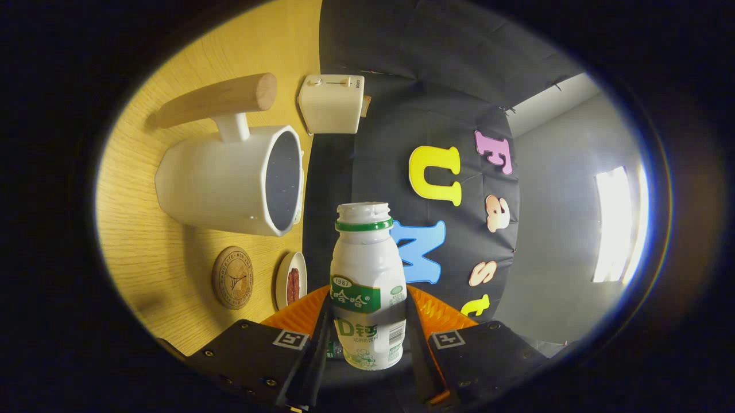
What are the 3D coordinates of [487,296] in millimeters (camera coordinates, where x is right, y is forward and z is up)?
(675, 846, -556)

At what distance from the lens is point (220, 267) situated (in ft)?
0.406

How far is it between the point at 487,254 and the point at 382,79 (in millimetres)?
1217

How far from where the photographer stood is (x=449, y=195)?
2.617 feet

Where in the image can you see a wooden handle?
[219, 100]

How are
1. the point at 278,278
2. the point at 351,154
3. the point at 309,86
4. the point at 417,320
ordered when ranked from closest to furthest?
the point at 417,320 → the point at 278,278 → the point at 309,86 → the point at 351,154

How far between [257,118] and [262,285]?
276 millimetres

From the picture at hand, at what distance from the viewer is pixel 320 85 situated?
335 millimetres

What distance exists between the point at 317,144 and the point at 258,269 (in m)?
0.656

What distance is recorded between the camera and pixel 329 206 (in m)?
0.723

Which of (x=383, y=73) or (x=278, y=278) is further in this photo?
(x=383, y=73)

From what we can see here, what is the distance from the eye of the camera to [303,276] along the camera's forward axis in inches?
14.98

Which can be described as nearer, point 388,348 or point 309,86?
point 388,348

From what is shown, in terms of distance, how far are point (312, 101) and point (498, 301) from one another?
142.6 cm

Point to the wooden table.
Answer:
(149, 241)

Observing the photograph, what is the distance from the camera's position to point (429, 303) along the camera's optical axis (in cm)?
10.9

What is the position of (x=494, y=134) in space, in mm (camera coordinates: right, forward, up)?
(749, 868, 555)

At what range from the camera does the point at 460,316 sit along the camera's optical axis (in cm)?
8.6

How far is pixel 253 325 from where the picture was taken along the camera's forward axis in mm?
64
